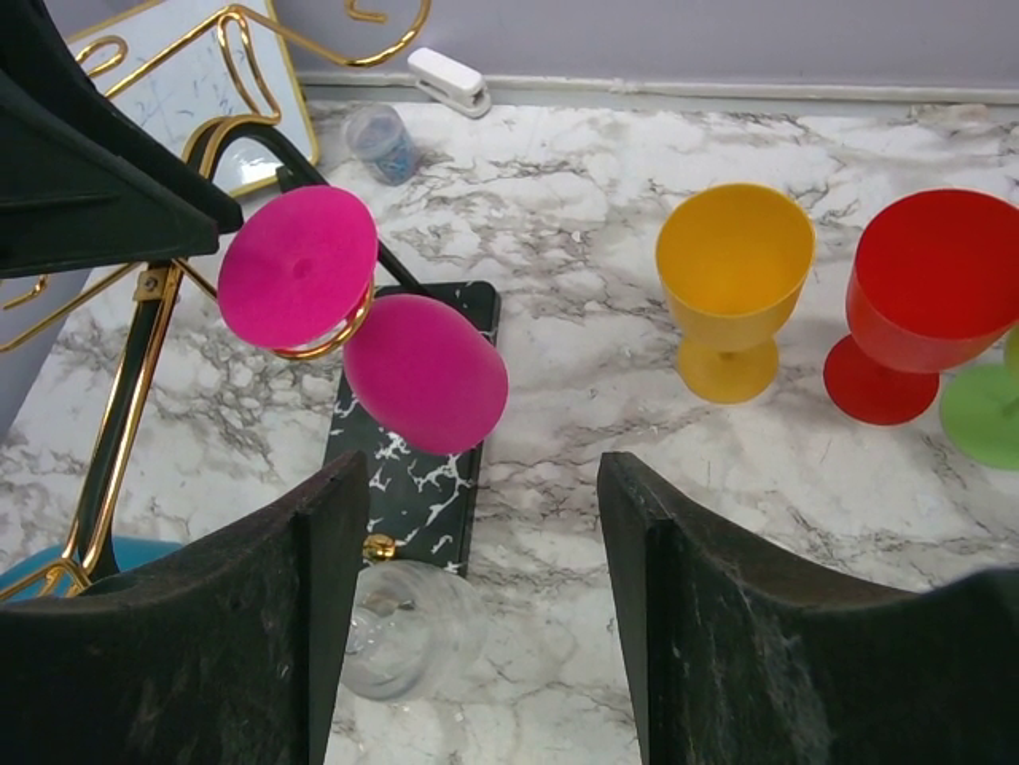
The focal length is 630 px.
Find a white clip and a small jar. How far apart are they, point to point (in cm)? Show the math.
White clip: at (443, 78), depth ~ 63.5 cm
Small jar: at (379, 142), depth ~ 62.1 cm
Gap in the image plane ~ 9.4 cm
Depth gap = 63.5 - 62.1 = 1.4 cm
Distance = sqrt(gap in the image plane**2 + depth gap**2) = sqrt(9.4**2 + 1.4**2) = 9.5 cm
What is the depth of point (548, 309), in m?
0.55
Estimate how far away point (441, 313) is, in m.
0.34
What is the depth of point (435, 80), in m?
0.65
